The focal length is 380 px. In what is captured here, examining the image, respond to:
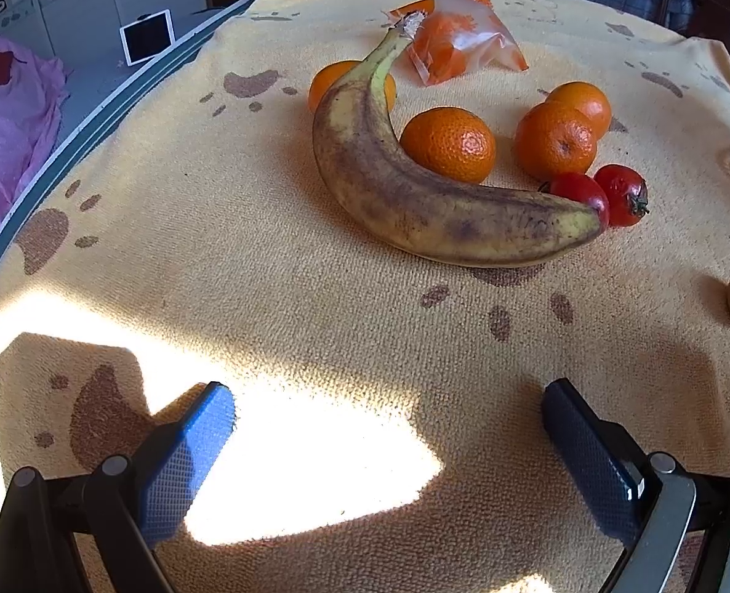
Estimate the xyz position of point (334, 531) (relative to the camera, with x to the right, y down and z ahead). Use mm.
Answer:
(-10, 67, 93)

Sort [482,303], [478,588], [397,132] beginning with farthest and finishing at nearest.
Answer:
1. [397,132]
2. [482,303]
3. [478,588]

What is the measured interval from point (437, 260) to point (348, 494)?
0.083 metres

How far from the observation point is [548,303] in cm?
13.1

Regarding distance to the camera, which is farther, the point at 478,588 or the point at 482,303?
the point at 482,303

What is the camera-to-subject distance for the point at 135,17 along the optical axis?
86.95 inches

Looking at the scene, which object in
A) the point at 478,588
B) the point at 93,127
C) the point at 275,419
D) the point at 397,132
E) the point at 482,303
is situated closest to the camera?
the point at 478,588

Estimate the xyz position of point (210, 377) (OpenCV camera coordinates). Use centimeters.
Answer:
(-5.3, 2.8, 12.0)

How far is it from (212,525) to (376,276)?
0.104 m

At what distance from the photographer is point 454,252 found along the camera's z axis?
0.125m

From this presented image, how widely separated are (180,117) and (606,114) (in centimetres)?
25.7

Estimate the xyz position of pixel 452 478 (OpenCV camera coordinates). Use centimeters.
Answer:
(2.5, 5.4, 10.0)

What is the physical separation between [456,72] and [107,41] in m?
3.755

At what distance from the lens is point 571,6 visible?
322 millimetres

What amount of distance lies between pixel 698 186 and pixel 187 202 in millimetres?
299

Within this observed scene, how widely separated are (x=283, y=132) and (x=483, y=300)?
0.139m

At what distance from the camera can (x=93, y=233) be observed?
0.523 feet

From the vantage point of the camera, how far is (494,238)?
119 millimetres

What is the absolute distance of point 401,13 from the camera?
208mm

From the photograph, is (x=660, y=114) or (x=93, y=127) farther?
(x=93, y=127)

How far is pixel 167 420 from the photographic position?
0.363ft

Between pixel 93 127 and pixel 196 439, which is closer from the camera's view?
pixel 196 439

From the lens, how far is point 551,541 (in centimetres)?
8.5
